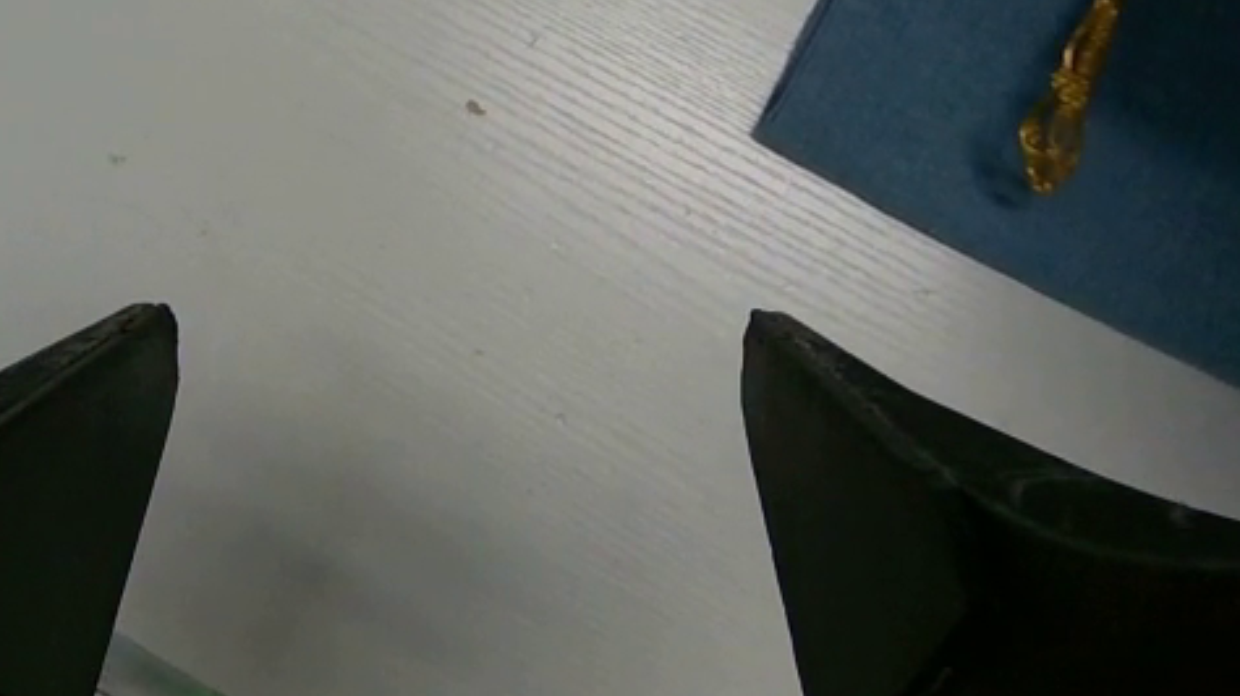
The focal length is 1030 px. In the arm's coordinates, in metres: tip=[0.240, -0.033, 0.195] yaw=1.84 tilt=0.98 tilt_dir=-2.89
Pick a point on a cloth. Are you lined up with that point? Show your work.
Cloth: pixel (1194, 234)
Going straight down, the gripper lands at: (462, 322)
Offset right in the picture ≈ 0.236 m
Offset up in the picture ≈ 0.029 m
Picture right, in the arm's axes = (cos(yaw), sin(yaw)) = (cos(1.84), sin(1.84)) = (-0.266, 0.964)
Picture up, in the arm's axes = (-sin(yaw), cos(yaw)) = (-0.964, -0.266)
Move = offset right × picture right + offset up × picture up = 0.236 × (-0.266, 0.964) + 0.029 × (-0.964, -0.266) = (-0.091, 0.220) m
Goal = tip + move = (0.240, -0.033) + (-0.091, 0.220) = (0.149, 0.187) m
Distance to move = √((-0.091)² + 0.220²) = 0.238 m
Lined up (within 0.02 m)? 0.238 ≥ 0.02, so no
